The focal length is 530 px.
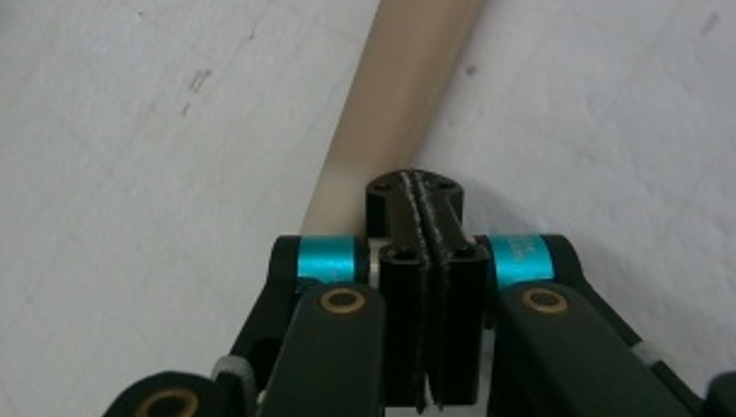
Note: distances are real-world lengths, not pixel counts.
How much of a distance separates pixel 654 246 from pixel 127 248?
133 mm

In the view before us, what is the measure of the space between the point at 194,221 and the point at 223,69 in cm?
4.6

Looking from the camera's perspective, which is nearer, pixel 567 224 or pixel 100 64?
pixel 567 224

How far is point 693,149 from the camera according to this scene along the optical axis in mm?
91

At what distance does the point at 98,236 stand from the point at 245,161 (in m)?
0.057

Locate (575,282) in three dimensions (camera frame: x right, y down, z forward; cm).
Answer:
(3.0, 1.1, 7.7)

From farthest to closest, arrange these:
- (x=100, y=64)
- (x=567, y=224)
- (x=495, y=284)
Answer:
(x=100, y=64), (x=567, y=224), (x=495, y=284)

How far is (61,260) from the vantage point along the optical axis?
163 millimetres

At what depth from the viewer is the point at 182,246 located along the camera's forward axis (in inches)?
5.53

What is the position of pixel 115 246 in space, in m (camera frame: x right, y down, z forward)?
(-0.074, 0.011, 0.153)

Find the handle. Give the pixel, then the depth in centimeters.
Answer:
(424, 40), 9.6 centimeters

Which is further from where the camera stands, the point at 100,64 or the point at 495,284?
the point at 100,64

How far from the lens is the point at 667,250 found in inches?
3.51

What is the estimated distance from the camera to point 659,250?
9.0 centimetres

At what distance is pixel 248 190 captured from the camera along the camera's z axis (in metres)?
0.135

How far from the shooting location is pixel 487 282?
0.241 ft

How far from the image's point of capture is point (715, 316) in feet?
0.275

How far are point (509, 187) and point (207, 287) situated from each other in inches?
3.07
